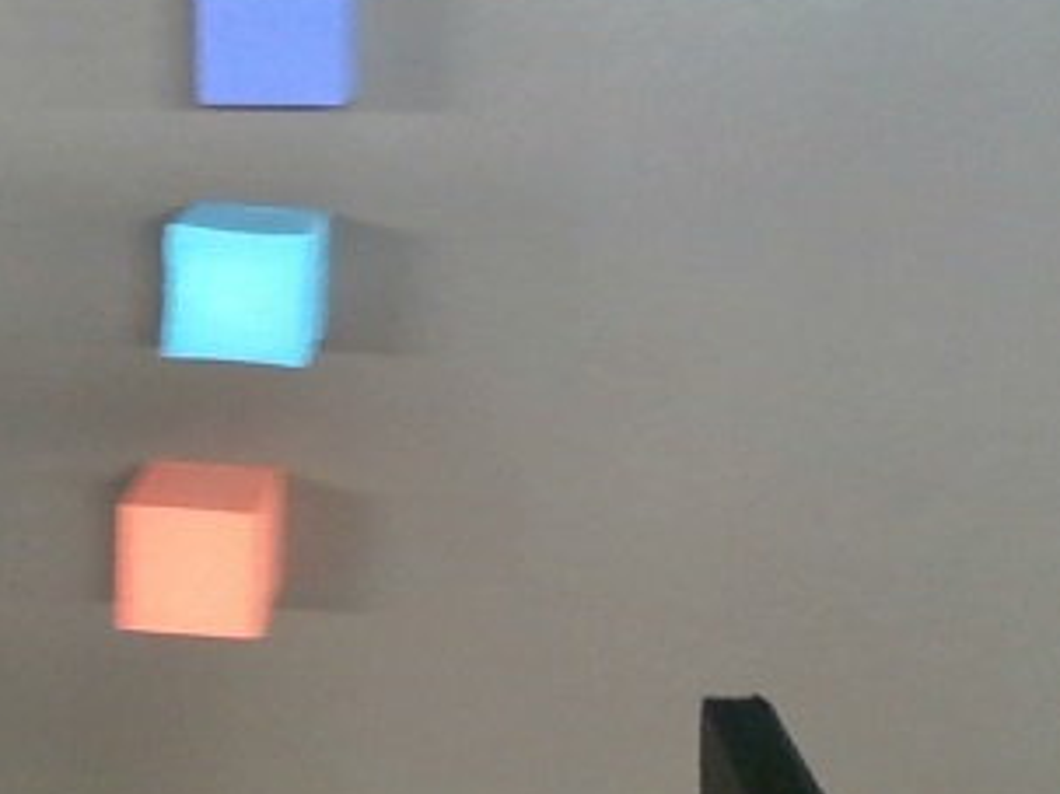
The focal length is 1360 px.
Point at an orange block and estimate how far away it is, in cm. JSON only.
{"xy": [201, 526], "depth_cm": 60.7}
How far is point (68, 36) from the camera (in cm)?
63.0
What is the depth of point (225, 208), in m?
0.64
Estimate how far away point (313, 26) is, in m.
0.56
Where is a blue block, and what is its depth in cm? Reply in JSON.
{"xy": [250, 264], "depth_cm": 58.2}
